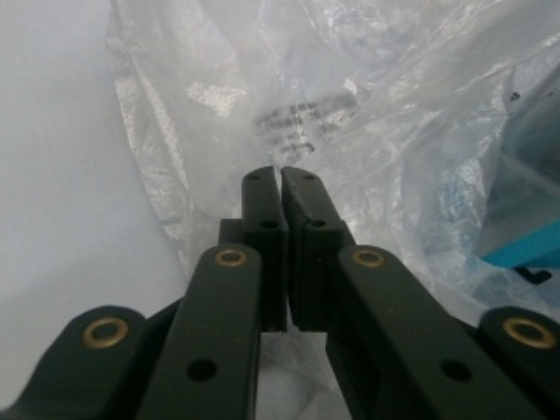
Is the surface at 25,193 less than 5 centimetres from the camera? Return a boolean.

False

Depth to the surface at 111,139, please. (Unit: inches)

I'd say 4.6 inches.

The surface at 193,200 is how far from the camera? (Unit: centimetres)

Maybe 10.1 centimetres.

